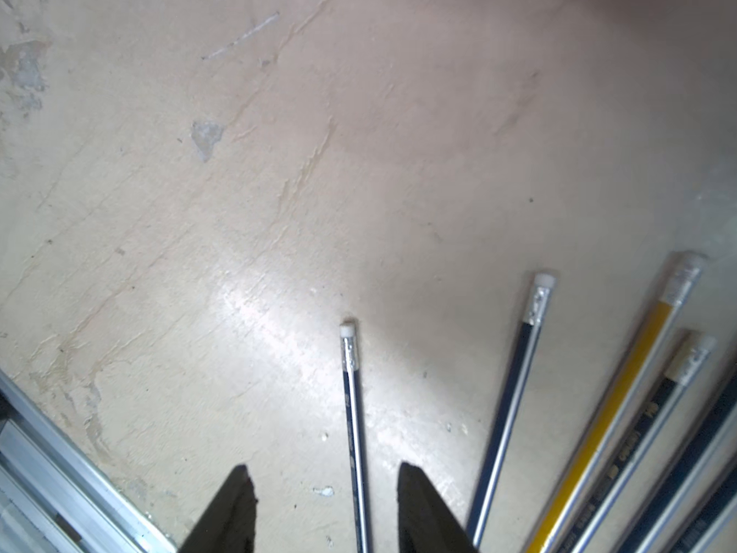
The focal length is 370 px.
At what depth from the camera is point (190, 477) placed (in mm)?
186

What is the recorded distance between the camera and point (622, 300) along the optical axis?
15.9cm

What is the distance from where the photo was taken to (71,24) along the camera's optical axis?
17.6 cm

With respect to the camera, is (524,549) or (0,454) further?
(0,454)

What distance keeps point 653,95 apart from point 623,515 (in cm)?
15.4

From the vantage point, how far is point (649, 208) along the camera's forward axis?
15.5cm

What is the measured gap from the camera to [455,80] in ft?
0.522

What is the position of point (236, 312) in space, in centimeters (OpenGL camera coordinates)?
(-6.6, -1.7, -17.6)

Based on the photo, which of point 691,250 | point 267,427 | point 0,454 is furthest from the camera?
point 0,454

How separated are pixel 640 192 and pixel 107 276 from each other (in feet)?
0.805

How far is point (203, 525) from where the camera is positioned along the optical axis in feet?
0.230

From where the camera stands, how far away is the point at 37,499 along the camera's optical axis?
0.203m

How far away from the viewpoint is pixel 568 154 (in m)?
0.157

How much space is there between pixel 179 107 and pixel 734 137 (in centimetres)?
22.7

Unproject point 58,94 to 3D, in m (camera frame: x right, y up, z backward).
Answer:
(-0.165, 0.090, -0.179)

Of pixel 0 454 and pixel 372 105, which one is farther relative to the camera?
pixel 0 454

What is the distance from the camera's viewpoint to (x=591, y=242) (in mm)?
158

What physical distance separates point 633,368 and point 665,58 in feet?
0.355

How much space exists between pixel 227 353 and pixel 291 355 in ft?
0.109

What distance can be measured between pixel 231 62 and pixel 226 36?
1.1 cm

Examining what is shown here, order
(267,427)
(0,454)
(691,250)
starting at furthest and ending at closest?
(0,454) → (267,427) → (691,250)

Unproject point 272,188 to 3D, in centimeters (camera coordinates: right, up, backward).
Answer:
(-4.6, 3.8, -17.0)
